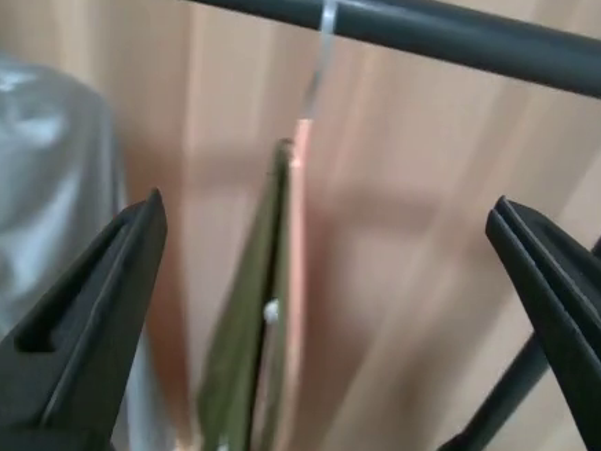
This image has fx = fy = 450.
Q1. Is the surface at x=51, y=173 in front of the surface at x=548, y=15, as seen from the camera?
A) Yes
B) No
A1. A

Q2. For the log: distance between the surface at x=35, y=234 and the surface at x=323, y=270?
A) 18.6 centimeters
B) 39.2 centimeters
A2. B

Q3. what is the distance from camera to the surface at x=260, y=29 minus the distance to the surface at x=2, y=286
A) 9.5 centimeters
B) 19.0 centimeters
C) 37.9 centimeters
D) 75.9 centimeters
A3. A

Q4. What's the depth of the surface at x=561, y=62 in this frame?
A) 9.5 centimeters
B) 19.8 centimeters
C) 41.2 centimeters
A4. B

Q5. Camera-wise, the surface at x=323, y=270 or the surface at x=35, y=234, which is closer?
A) the surface at x=35, y=234
B) the surface at x=323, y=270
A5. A

Q6. Estimate the distance that separates the surface at x=260, y=29 and the surface at x=548, y=15.
A) 95.2 centimeters
B) 52.2 centimeters
C) 28.6 centimeters
A6. C

Q7. What's the spatial distance between the surface at x=2, y=286 and the surface at x=561, y=62?
A) 19.6 centimeters
B) 42.0 centimeters
A7. B

